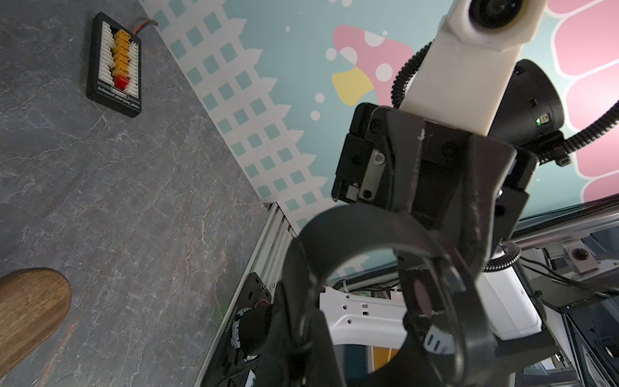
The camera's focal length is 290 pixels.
The camera is separated from pixel (266, 286) by 591 millimetres.
Of pixel (162, 4) and pixel (122, 314), the one in front from the camera's view is pixel (122, 314).
The depth gap between pixel (188, 296) and the farther pixel (388, 31) is 102 millimetres.
The distance from pixel (333, 45) to pixel (266, 286) is 467 millimetres.
